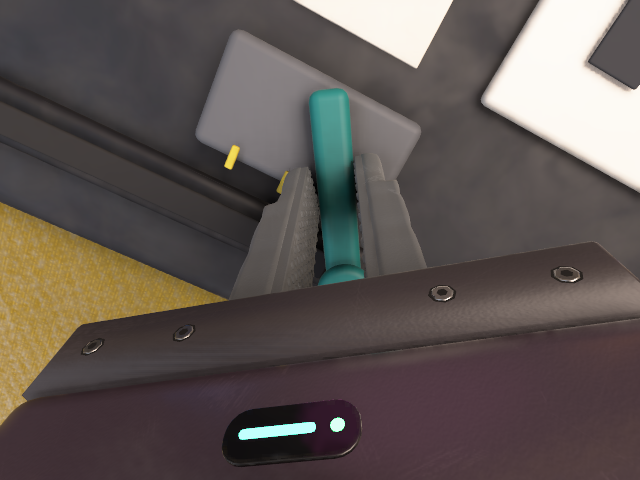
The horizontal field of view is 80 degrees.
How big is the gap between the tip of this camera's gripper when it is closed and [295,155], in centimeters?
2.4

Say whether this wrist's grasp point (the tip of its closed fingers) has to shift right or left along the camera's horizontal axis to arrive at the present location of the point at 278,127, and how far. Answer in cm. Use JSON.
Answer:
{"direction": "left", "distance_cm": 2.8}

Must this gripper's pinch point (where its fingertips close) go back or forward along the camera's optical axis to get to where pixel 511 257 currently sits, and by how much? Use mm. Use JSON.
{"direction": "back", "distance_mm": 112}

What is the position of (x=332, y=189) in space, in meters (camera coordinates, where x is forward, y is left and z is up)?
(0.176, -0.006, 0.024)

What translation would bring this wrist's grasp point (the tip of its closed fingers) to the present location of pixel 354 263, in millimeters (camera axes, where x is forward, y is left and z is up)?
(6, -9, -39)

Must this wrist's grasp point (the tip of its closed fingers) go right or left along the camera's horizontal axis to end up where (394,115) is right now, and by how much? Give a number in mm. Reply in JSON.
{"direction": "right", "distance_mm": 27}

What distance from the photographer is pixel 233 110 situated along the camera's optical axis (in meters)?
0.178

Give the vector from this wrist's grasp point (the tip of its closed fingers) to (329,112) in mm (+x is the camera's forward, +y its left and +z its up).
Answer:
(-19, 4, 28)

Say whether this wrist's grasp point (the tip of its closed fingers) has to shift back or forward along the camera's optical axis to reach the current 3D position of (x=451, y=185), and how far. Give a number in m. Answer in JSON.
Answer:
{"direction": "forward", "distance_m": 0.024}

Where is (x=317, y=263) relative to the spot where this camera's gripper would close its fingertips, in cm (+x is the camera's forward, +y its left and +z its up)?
(2.3, 0.9, -4.0)

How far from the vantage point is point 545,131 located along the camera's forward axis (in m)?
0.190

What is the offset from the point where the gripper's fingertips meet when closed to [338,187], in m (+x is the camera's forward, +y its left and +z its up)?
(-0.008, -0.001, -0.003)

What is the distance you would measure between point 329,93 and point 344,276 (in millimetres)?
84

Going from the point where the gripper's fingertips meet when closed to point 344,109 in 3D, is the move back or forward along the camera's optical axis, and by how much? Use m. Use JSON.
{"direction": "back", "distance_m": 0.019}

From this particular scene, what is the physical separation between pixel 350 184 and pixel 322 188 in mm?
13

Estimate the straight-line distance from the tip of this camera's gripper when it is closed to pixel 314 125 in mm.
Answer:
30

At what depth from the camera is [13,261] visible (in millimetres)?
280

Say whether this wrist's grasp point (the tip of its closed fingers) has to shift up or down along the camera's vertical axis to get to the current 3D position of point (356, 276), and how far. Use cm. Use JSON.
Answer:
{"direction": "down", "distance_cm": 4.5}

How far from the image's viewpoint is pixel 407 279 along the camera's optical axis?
0.073 m

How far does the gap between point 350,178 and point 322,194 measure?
0.015m
